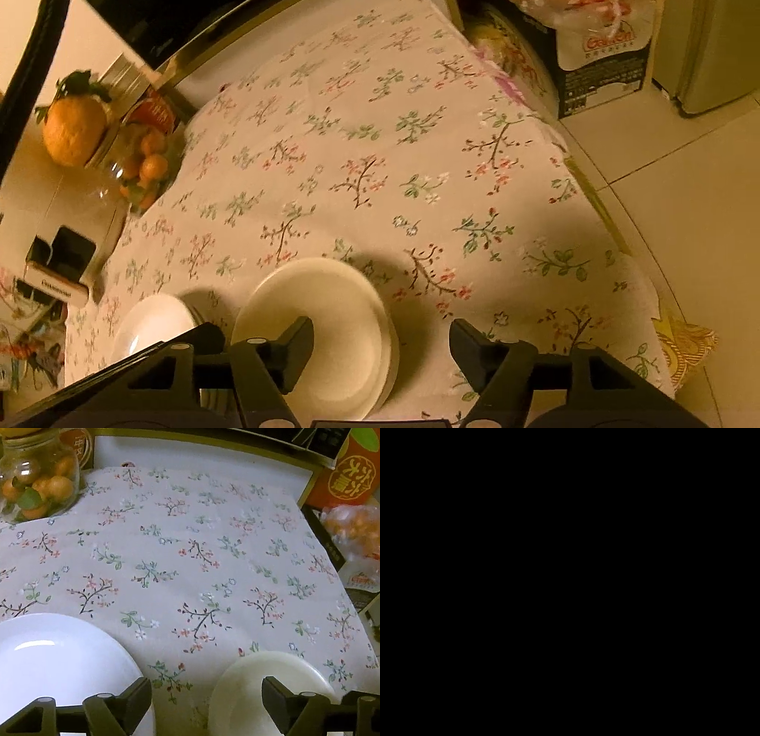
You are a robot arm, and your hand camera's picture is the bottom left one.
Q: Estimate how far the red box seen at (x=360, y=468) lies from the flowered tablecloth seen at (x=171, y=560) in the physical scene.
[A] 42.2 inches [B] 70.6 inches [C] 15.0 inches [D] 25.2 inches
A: [D]
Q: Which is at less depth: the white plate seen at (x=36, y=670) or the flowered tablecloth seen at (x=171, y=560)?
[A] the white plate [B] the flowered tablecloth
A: [A]
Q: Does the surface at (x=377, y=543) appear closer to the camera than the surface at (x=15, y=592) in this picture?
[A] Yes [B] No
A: [B]
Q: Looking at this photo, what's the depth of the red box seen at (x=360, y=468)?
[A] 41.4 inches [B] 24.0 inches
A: [B]
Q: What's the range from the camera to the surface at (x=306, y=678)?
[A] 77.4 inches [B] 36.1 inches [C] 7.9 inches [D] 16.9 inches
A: [C]
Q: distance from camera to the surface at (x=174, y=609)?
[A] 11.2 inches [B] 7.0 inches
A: [A]
